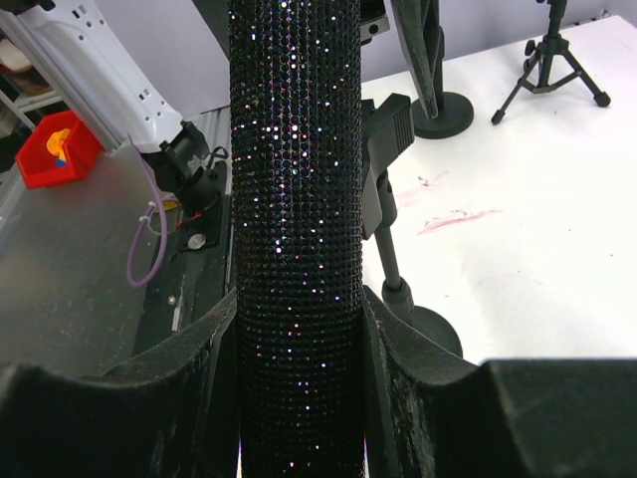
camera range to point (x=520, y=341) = 41cm
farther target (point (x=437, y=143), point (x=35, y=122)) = point (x=35, y=122)
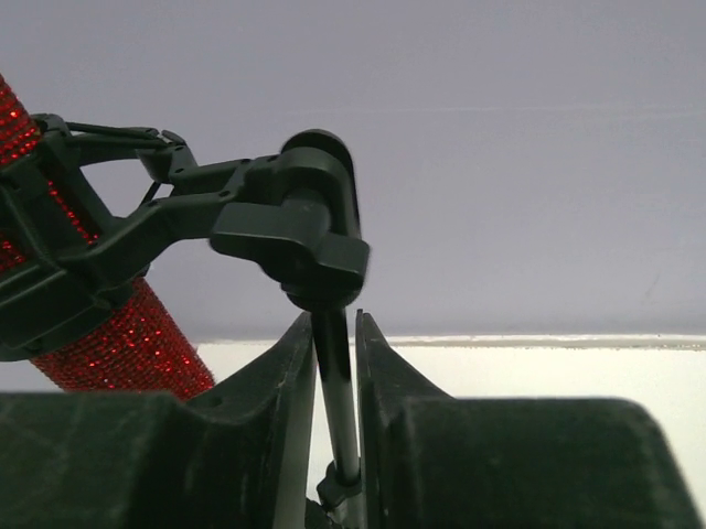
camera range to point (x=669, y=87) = 29cm
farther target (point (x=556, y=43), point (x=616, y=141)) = point (x=616, y=141)
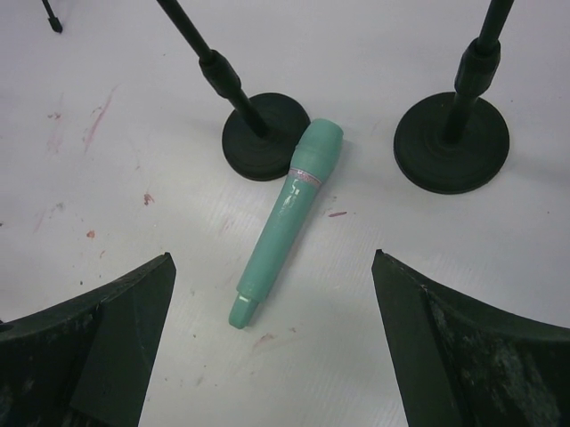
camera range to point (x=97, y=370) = 9cm
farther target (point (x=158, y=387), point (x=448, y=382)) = point (x=158, y=387)
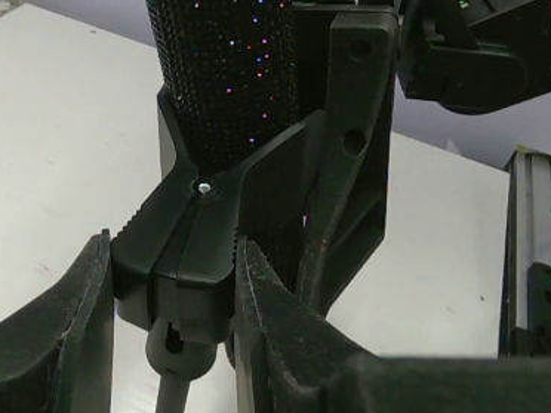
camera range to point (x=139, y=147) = 63cm
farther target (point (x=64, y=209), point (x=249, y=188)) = point (x=64, y=209)
